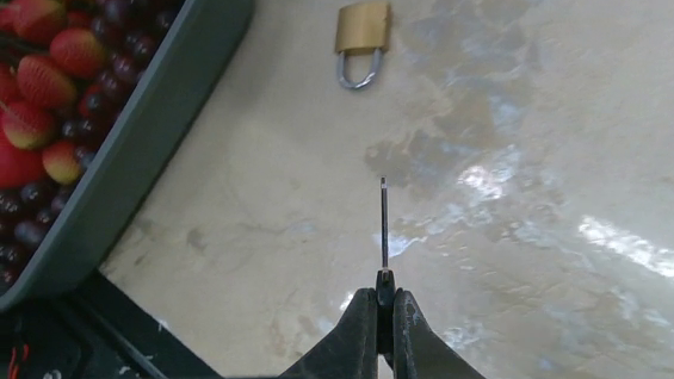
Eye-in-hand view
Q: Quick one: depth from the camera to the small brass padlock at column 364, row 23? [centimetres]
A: 30.4 cm.
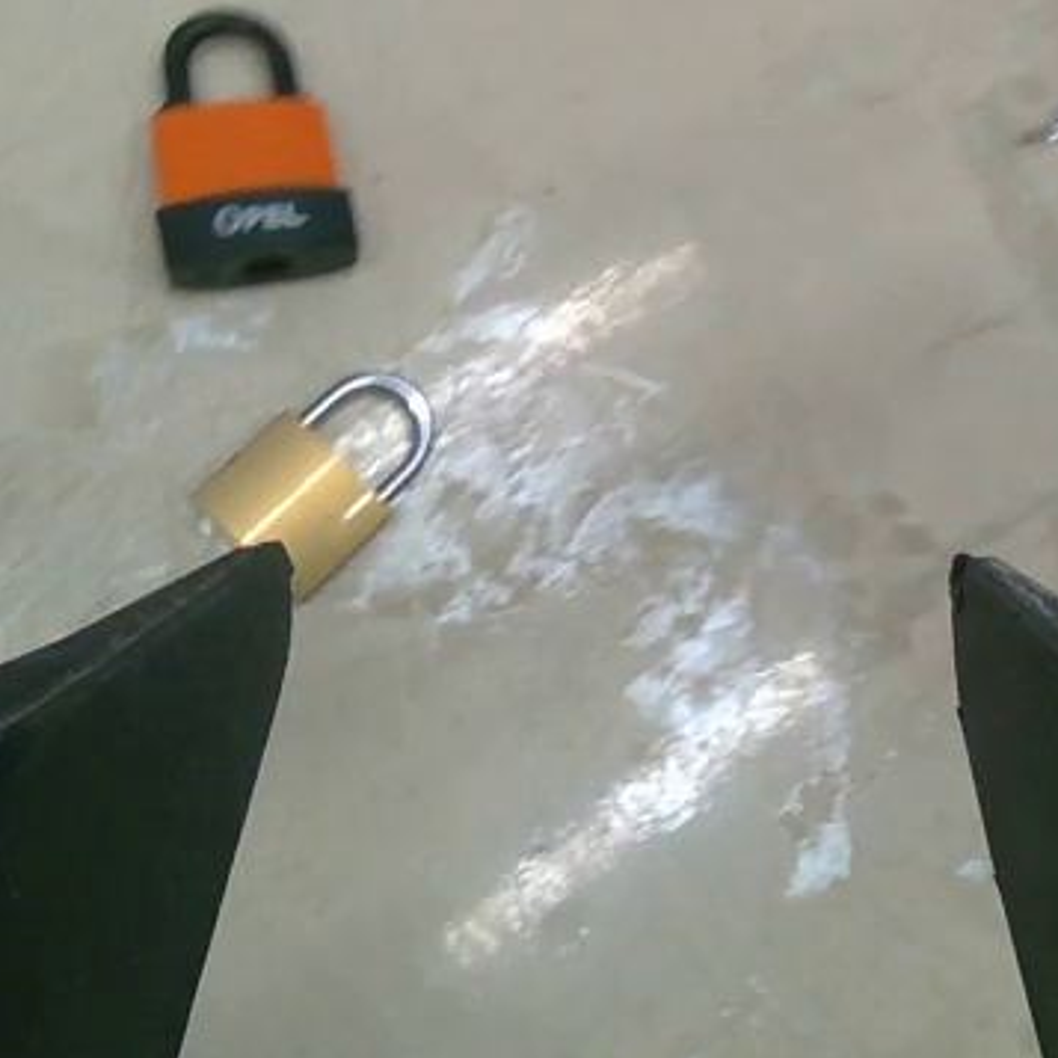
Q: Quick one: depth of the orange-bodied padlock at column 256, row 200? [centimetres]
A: 27.4 cm.
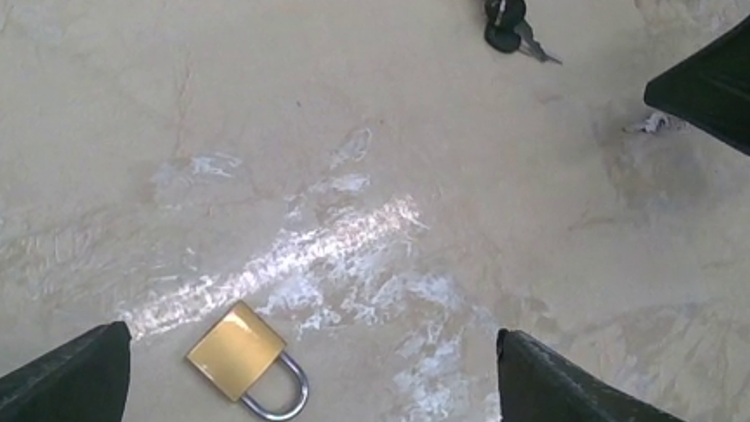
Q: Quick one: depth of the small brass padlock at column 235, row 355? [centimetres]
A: 30.9 cm.
